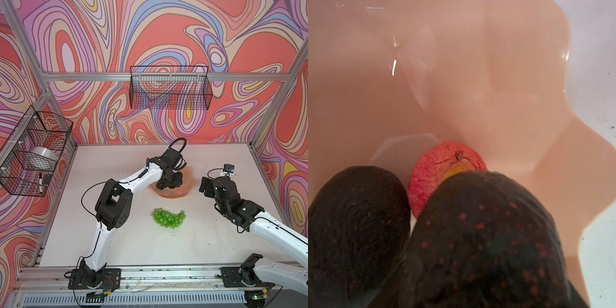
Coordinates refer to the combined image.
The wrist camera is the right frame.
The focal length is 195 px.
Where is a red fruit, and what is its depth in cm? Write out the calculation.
Position in the image: (431, 175)
Opposite edges: (407, 195), (472, 149)
Size in pixels = sqrt((472 - 407)**2 + (195 - 149)**2) = 80 px
Physical size ~ 4.8 cm
Distance from the camera = focal length * physical size / size in pixels = 195 * 4.8 / 80 = 11.7 cm
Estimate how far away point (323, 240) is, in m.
0.097
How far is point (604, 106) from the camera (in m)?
0.200
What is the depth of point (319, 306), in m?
0.089
